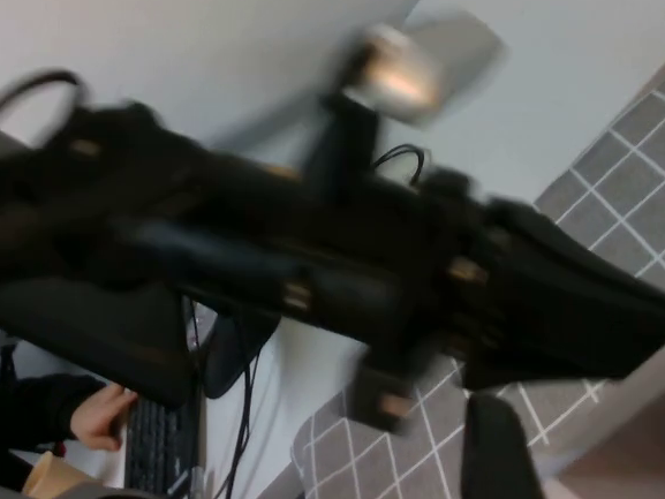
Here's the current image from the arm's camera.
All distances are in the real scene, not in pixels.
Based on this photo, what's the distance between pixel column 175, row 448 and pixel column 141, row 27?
53.8 cm
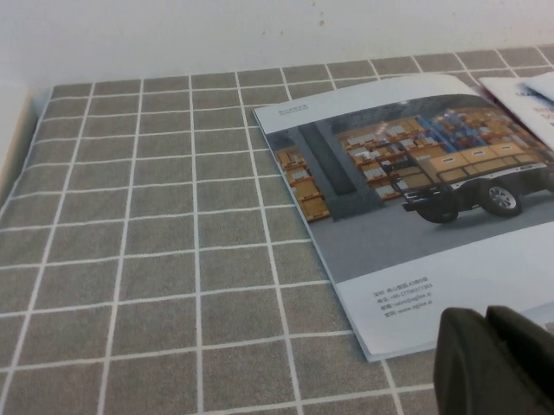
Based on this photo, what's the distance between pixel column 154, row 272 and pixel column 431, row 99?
30.6 cm
